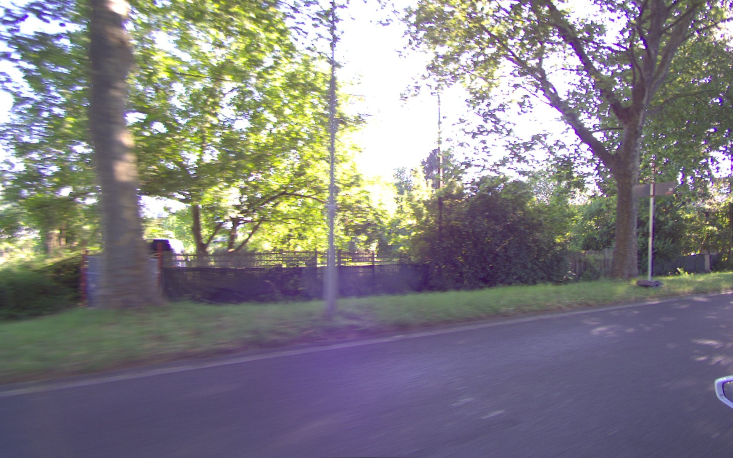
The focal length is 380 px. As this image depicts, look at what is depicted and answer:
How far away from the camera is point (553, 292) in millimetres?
8530

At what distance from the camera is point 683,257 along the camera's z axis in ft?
94.0

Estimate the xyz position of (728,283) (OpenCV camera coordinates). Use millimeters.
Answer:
(11307, 1552, 11846)

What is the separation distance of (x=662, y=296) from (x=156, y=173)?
1454 centimetres

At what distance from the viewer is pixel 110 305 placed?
13314 millimetres

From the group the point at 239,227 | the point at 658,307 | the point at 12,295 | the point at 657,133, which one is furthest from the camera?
the point at 239,227

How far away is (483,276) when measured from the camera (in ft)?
60.0

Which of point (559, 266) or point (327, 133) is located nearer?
point (327, 133)

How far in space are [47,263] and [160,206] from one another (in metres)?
8.15

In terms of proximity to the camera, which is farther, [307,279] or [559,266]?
[559,266]

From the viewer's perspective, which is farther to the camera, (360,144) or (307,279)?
(307,279)

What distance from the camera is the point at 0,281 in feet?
37.8

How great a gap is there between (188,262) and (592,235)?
29645 mm

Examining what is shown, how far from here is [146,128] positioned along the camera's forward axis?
1095cm

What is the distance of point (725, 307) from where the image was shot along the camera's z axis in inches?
313

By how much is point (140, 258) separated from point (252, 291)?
7657mm

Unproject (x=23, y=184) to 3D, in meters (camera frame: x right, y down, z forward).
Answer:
(-10.44, -1.36, 11.33)

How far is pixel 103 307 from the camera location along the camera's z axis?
43.9 feet

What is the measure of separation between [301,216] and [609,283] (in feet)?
38.7

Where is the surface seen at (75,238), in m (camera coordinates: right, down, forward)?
(-13.22, 0.29, 16.90)

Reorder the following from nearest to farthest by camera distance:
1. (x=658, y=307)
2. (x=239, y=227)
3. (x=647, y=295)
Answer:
(x=658, y=307), (x=647, y=295), (x=239, y=227)

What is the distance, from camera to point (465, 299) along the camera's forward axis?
23.9ft

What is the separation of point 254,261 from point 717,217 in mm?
37561
